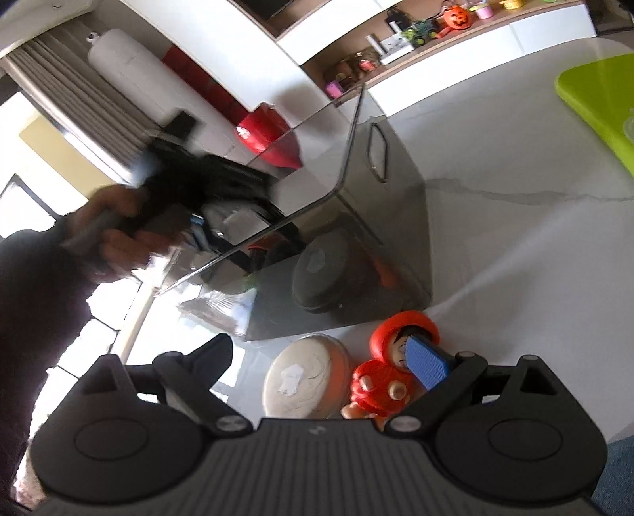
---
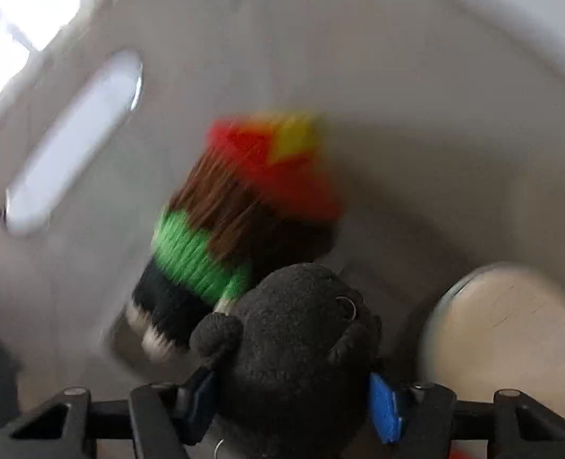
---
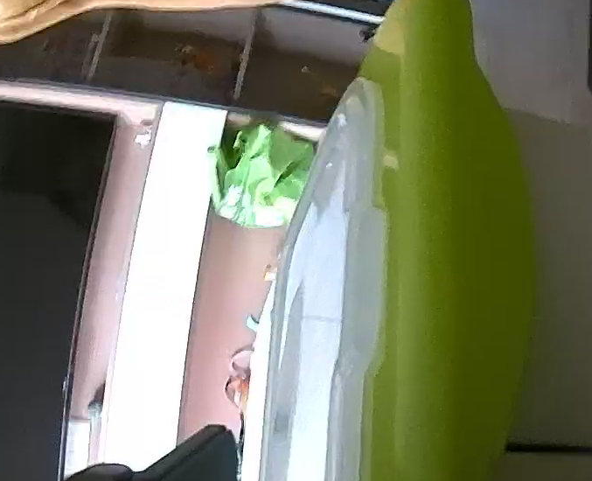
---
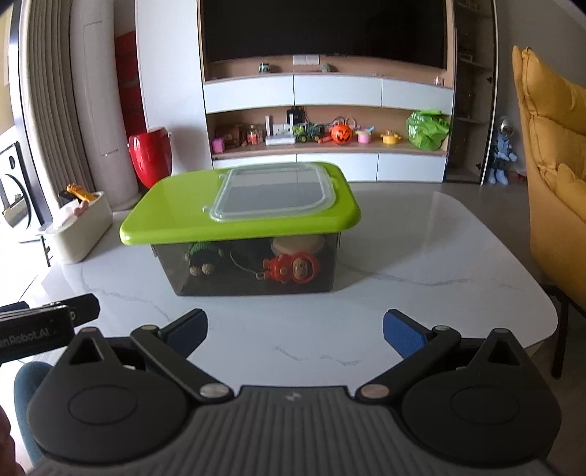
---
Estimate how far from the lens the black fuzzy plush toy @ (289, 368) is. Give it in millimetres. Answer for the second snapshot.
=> 110
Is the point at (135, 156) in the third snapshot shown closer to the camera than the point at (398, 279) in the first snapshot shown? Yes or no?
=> no
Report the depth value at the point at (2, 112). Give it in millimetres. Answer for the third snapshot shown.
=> 1670
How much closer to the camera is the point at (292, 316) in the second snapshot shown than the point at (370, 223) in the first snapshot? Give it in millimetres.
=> 53
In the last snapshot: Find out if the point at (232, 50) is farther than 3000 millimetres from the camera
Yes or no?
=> no
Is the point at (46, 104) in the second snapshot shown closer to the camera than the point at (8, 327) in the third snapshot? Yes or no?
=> yes
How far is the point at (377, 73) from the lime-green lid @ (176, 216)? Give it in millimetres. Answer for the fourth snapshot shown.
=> 1769
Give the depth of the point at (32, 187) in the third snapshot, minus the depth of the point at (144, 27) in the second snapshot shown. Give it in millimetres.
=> 1356
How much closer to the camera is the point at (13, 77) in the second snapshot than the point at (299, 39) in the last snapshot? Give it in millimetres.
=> 1027
